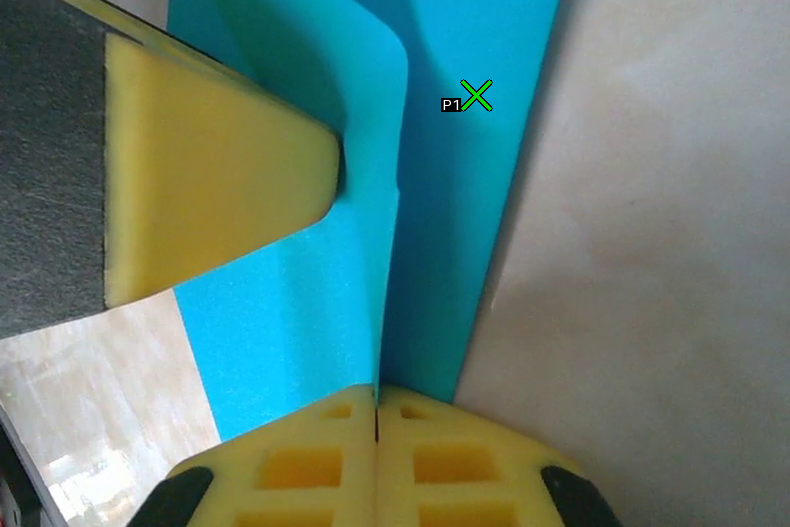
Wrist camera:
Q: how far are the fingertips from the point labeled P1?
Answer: Roughly 2 in.
